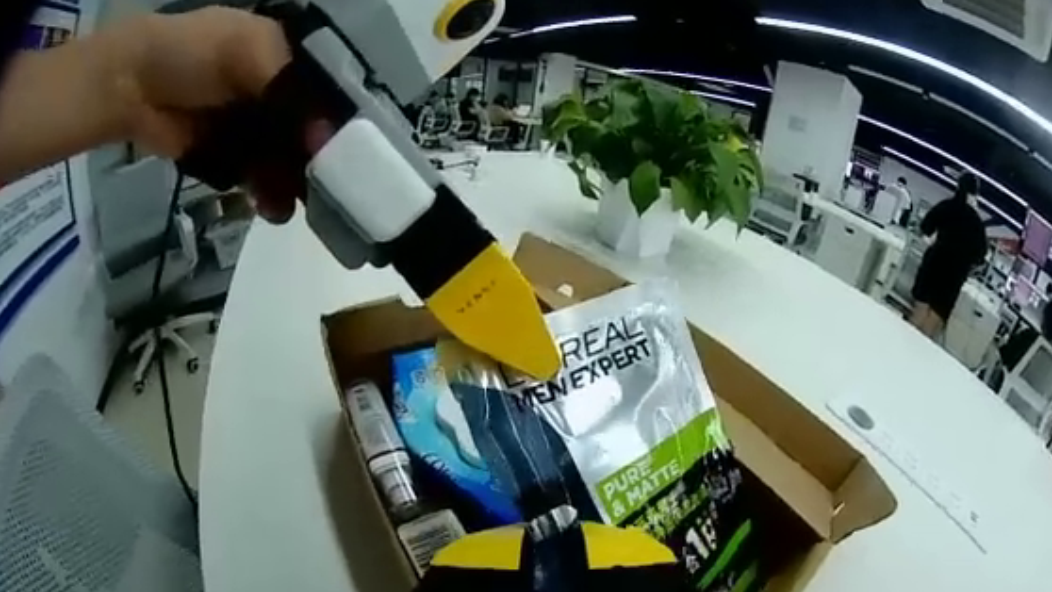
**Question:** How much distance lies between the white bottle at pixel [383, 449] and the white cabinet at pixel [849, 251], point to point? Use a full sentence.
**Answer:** The 3D distance between the white bottle at pixel [383, 449] and the white cabinet at pixel [849, 251] comes to 3151 millimetres.

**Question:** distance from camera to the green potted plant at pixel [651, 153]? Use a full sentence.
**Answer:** The z-distance from the camera to the green potted plant at pixel [651, 153] is 516 millimetres.

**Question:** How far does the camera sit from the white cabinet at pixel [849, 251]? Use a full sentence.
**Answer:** The photo places the white cabinet at pixel [849, 251] at a depth of 2249 millimetres.

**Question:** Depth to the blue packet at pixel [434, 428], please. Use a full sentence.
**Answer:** The camera sees the blue packet at pixel [434, 428] at a depth of 252 millimetres.

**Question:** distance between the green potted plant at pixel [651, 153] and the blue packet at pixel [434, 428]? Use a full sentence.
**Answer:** Between the green potted plant at pixel [651, 153] and the blue packet at pixel [434, 428], the distance is 485 millimetres.

